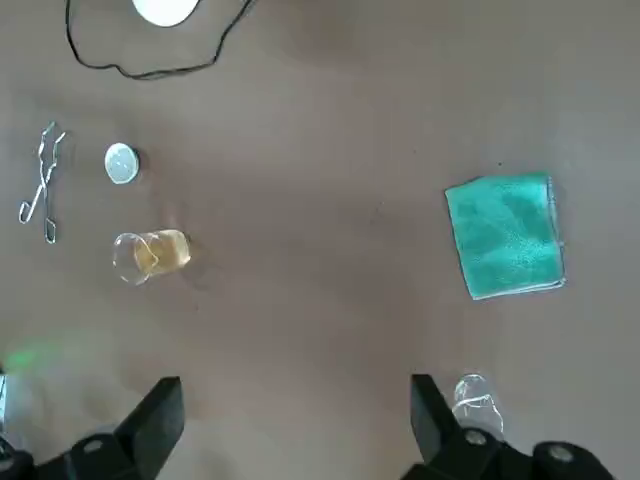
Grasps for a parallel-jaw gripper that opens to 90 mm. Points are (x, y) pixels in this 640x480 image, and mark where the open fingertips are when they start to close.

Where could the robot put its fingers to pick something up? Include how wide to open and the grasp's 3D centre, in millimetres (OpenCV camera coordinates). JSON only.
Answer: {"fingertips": [[138, 228], [152, 283]], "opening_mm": 90, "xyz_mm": [-280, 22, 613]}

